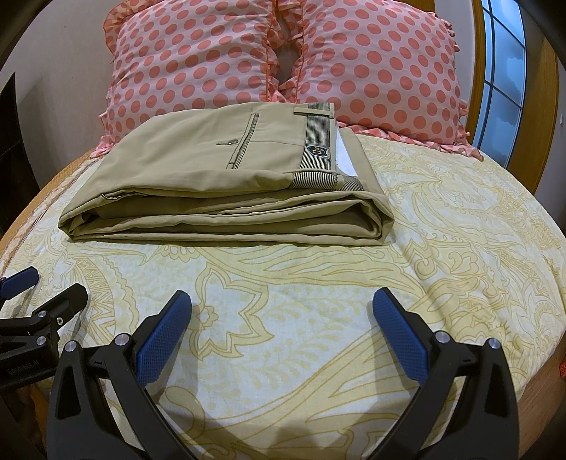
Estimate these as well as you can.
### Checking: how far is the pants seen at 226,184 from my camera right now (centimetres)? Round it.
15 centimetres.

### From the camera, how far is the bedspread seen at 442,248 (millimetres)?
136 millimetres.

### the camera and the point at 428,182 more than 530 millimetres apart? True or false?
False.

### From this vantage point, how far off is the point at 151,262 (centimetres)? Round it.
14 centimetres.

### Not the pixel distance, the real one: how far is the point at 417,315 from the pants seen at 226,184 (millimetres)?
141 millimetres.

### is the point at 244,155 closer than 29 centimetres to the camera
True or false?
True.

